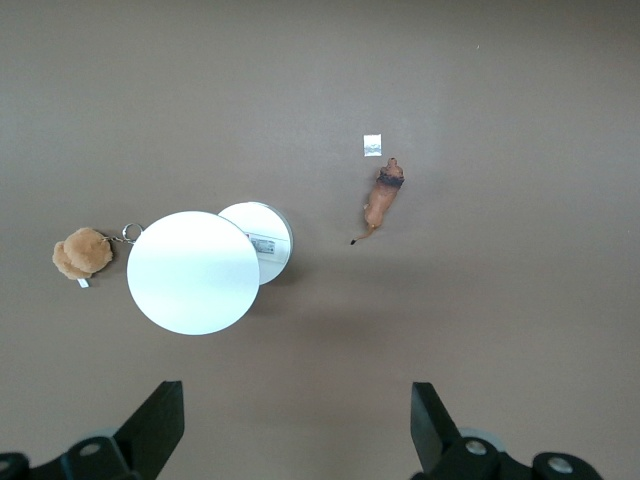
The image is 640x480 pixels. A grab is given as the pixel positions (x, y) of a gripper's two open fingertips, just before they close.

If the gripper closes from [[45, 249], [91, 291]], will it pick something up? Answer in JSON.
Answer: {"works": false, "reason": "slips"}

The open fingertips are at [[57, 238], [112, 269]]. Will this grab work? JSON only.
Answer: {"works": true}

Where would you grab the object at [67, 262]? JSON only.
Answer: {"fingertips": [[76, 223], [97, 281]]}

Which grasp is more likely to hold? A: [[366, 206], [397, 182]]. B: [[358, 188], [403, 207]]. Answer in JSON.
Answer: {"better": "B", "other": "too_narrow"}

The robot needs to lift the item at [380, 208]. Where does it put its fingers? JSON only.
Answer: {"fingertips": [[364, 187], [399, 201]]}

